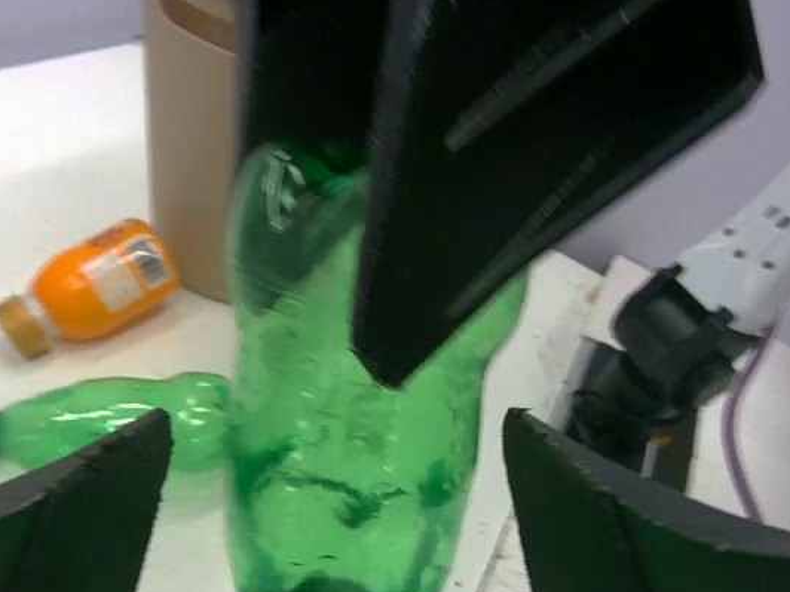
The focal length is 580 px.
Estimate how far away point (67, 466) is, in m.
0.11
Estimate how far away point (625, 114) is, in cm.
9.7
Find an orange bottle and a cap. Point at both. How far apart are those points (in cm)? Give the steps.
Orange bottle: pixel (104, 282), depth ≈ 39.0 cm
Cap: pixel (12, 313), depth ≈ 37.5 cm
Difference across the image ≈ 5.8 cm
Depth difference = 39.0 − 37.5 = 1.5 cm
Total distance = √(difference across the image² + depth difference²) = √(5.8² + 1.5²) = 6.0 cm
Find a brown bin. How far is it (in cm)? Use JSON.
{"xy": [190, 27], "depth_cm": 33.3}
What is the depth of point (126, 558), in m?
0.12
